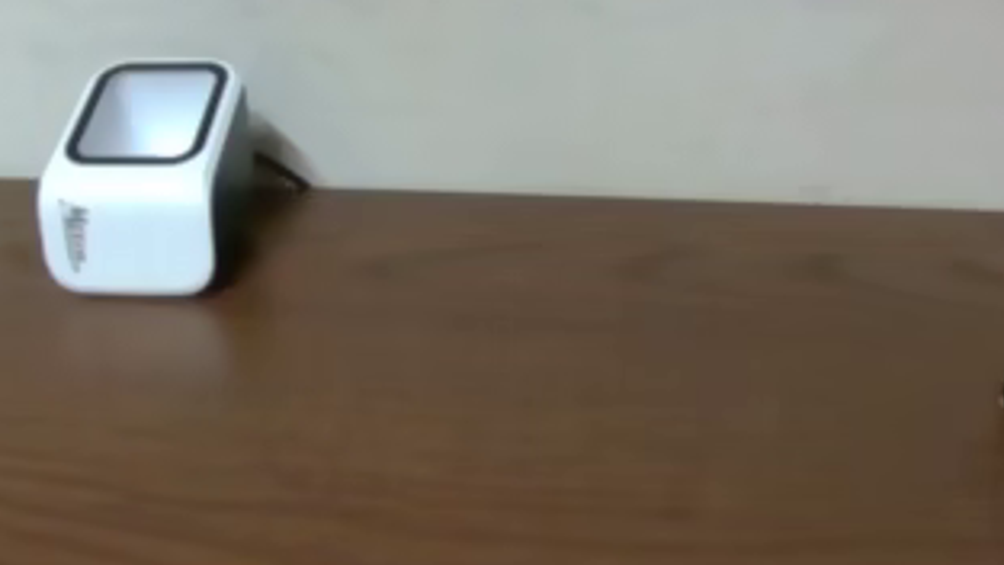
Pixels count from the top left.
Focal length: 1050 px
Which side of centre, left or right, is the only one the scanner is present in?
left

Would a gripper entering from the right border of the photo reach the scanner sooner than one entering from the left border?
no

